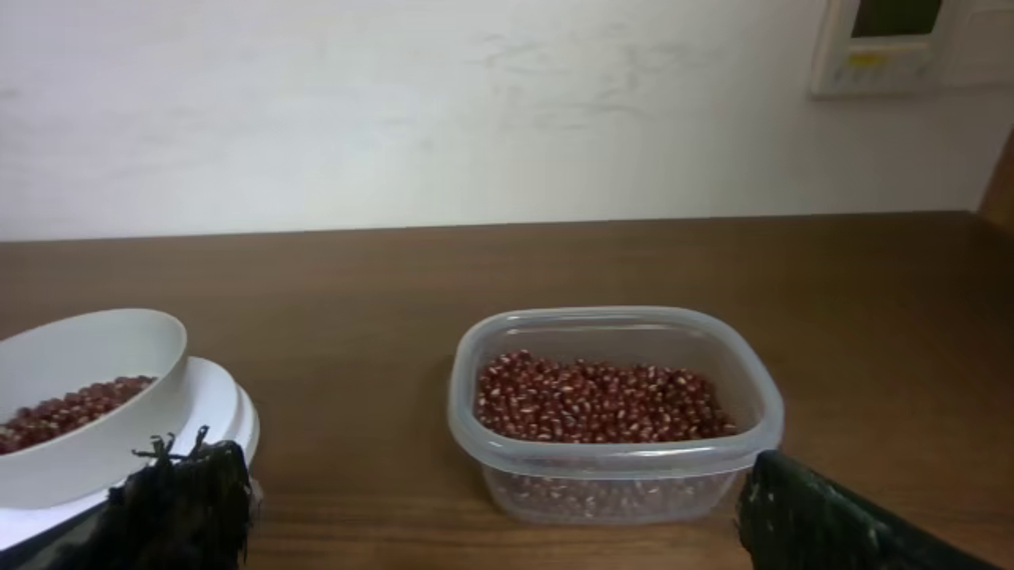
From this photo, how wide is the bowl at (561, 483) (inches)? 6.1
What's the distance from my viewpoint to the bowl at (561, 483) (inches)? 9.4
